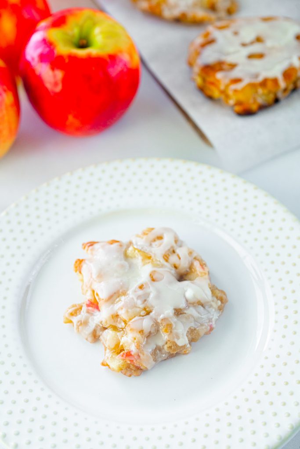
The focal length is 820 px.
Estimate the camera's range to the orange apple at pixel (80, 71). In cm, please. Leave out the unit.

49

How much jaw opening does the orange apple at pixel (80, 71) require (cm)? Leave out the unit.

8

